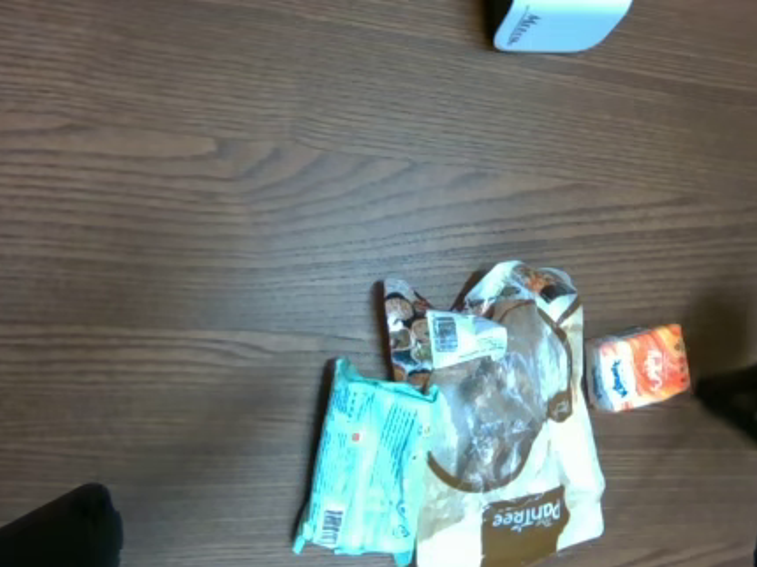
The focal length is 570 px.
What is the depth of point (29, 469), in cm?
33.2
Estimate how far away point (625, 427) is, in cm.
44.3
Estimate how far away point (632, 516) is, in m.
0.445
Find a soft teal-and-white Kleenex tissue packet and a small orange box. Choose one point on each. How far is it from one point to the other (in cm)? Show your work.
Soft teal-and-white Kleenex tissue packet: pixel (367, 486), depth ≈ 36.3 cm
Small orange box: pixel (638, 367), depth ≈ 41.6 cm
Difference in the image plane ≈ 20.6 cm
Depth difference = 41.6 − 36.3 = 5.3 cm
Distance = √(difference in the image plane² + depth difference²) = √(20.6² + 5.3²) = 21.3 cm
